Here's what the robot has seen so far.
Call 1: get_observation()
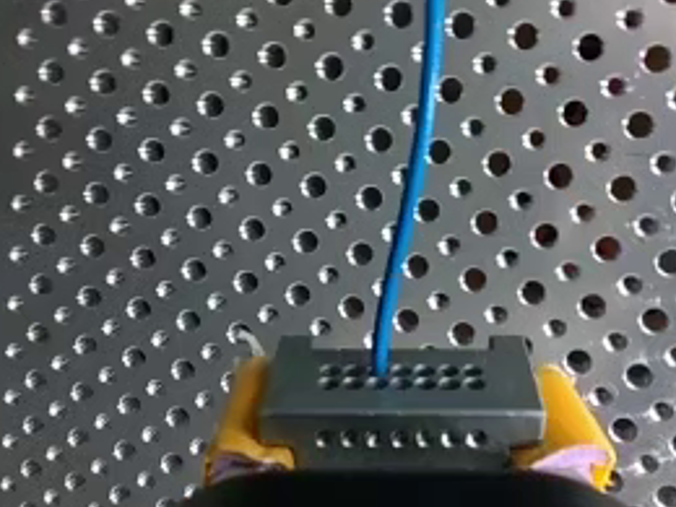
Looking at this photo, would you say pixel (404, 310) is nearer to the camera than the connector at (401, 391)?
No.
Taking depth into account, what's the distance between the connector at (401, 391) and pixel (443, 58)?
roughly 163 mm
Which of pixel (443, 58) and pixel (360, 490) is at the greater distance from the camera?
Pixel (443, 58) is farther.
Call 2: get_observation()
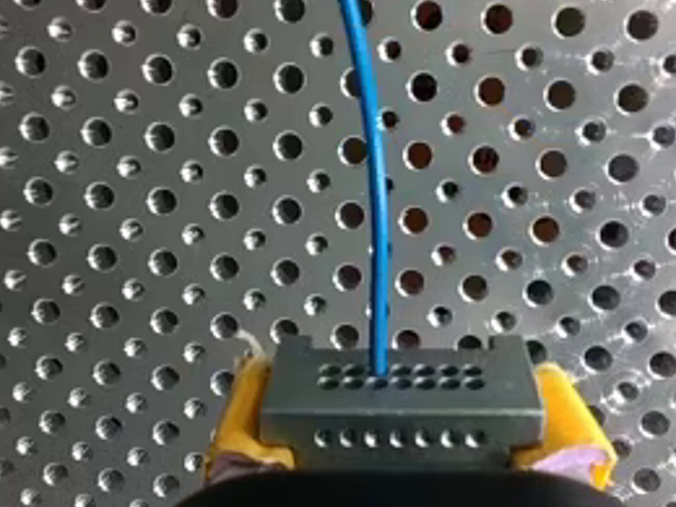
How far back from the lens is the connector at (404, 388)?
Close to 108 mm.
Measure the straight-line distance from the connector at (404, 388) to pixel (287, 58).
My estimate is 151 mm.
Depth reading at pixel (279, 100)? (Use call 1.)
I'd estimate 268 mm.
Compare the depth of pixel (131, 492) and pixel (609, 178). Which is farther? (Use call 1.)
Pixel (131, 492) is the farther one.
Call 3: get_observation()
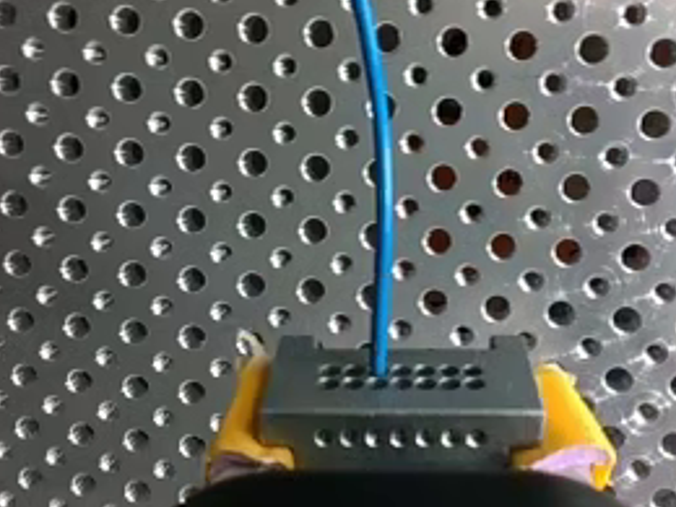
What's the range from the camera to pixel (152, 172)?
I'd estimate 256 mm.
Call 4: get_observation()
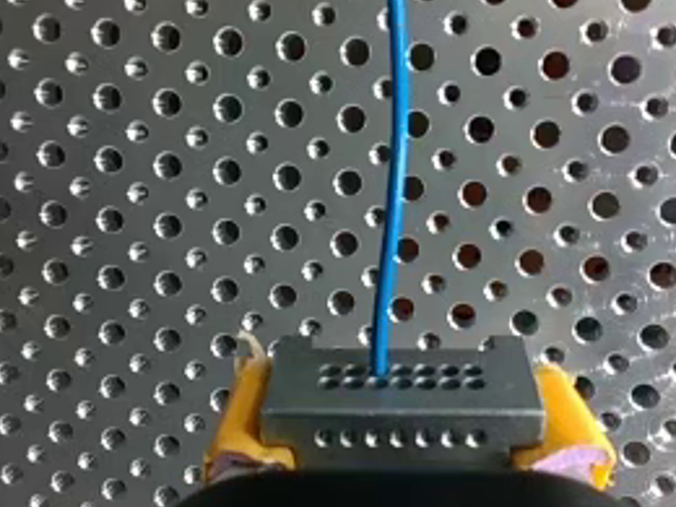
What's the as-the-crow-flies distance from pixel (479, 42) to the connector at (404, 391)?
My estimate is 149 mm.
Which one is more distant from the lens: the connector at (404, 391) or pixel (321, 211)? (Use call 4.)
That would be pixel (321, 211).
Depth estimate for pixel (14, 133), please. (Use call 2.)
Approximately 255 mm.
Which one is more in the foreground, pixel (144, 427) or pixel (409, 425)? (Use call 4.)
Pretty sure it's pixel (409, 425).
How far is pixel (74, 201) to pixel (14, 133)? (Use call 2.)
That's roughly 27 mm.
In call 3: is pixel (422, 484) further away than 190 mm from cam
No.
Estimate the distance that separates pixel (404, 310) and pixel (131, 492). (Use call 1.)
Approximately 138 mm.
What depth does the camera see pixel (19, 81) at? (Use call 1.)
Its depth is about 291 mm.
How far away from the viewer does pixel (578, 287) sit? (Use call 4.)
About 243 mm from the camera.
